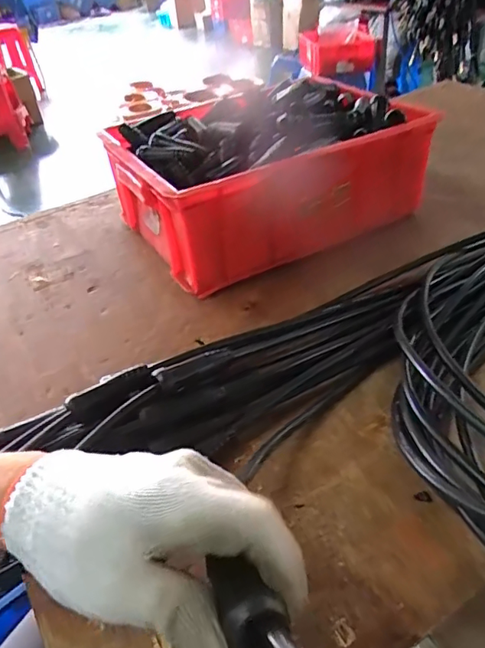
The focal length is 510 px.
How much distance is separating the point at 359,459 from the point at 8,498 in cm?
28.6

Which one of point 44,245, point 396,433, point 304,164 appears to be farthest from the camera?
point 44,245

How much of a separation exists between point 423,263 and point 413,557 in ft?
1.199

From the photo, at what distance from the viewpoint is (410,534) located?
0.384 m

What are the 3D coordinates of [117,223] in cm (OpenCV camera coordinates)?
(-20.3, -16.3, 82.1)

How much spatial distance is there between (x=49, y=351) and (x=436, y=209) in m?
0.583

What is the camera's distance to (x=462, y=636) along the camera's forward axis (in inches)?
12.30

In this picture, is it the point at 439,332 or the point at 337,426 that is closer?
the point at 337,426

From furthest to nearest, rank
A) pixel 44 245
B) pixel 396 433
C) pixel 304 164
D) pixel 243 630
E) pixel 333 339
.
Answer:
pixel 44 245, pixel 304 164, pixel 333 339, pixel 396 433, pixel 243 630

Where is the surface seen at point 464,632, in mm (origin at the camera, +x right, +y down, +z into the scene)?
(138, 191, 314)

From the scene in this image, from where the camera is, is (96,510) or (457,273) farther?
(457,273)

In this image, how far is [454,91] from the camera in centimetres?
107.8

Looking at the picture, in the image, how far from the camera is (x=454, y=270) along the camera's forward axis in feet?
1.975

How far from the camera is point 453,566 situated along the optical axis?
0.362m

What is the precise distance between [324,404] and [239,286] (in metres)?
0.210

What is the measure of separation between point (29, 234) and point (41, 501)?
26.81 inches

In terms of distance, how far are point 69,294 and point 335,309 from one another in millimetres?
354

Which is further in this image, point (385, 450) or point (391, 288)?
point (391, 288)

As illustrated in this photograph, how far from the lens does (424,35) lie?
6.807 ft

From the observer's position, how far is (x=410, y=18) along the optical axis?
2.118 metres

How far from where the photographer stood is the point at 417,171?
0.701m

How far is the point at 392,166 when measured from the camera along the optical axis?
2.201 ft

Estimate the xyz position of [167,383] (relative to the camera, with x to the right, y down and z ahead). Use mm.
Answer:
(-65, 52, 444)
